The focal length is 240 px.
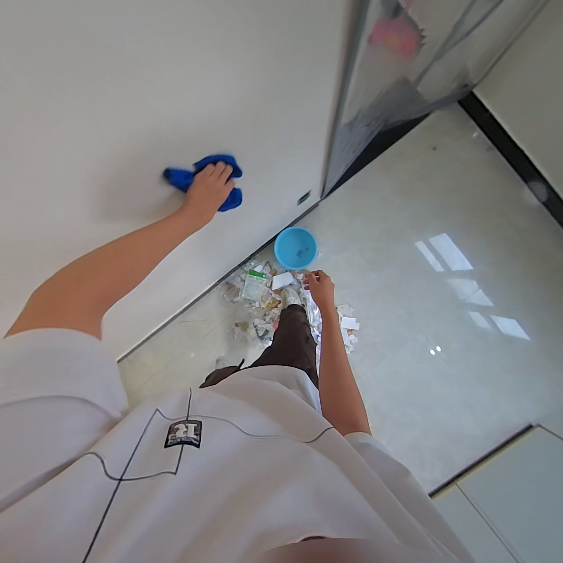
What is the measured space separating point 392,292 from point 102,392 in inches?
70.26

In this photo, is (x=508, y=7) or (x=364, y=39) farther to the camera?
(x=364, y=39)

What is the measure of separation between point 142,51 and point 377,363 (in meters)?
1.883

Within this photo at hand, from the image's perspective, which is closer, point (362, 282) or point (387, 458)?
point (387, 458)

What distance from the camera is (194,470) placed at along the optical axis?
8.50 inches

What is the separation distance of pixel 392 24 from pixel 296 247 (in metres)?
1.221

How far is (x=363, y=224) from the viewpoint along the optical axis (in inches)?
54.22

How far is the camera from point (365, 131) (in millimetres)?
1109

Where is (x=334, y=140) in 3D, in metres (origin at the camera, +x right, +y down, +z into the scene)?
(0.243, -0.645, 1.084)

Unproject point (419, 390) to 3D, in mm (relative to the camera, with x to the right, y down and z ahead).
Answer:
(885, 701, 1528)

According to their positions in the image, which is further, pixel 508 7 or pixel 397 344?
pixel 397 344

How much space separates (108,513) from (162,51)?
59.4 cm

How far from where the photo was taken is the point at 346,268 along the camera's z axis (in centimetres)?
142.4

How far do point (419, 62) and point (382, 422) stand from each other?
2123 mm

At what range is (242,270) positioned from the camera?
147.9 centimetres

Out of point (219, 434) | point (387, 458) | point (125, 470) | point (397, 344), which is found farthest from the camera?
point (397, 344)

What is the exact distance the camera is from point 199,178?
1.517 feet

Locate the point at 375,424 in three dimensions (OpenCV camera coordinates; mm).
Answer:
(644, 984, 1631)

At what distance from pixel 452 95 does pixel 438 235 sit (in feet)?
4.497

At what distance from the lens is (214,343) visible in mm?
1498

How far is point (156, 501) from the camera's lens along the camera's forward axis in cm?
18.6

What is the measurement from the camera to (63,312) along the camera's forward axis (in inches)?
10.21

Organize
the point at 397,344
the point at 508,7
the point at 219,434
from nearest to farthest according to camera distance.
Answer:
the point at 219,434 < the point at 508,7 < the point at 397,344
